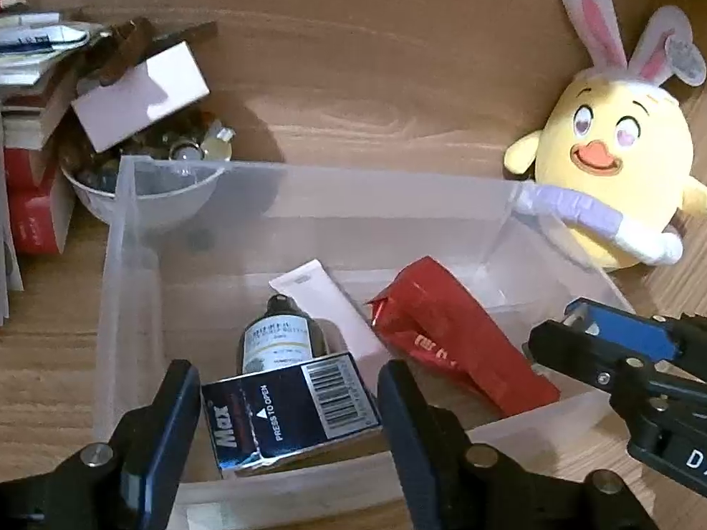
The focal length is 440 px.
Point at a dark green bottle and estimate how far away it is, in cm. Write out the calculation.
Pixel: (281, 342)
Opposite edges: (241, 339), (313, 321)
Size in pixels = √((313 - 241)² + (339 - 321)²) = 74 px
True size ≈ 3.0 cm
Depth = focal length × true size / size in pixels = 440 × 3.0 / 74 = 17.8 cm
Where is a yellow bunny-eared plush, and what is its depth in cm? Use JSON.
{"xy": [614, 156], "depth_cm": 27.4}
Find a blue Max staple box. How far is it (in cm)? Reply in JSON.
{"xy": [291, 421], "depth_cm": 11.6}
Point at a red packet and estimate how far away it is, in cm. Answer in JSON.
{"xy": [456, 342], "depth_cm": 22.6}
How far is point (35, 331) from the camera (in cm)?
20.7
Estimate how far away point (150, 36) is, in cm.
21.8
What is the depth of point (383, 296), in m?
0.233
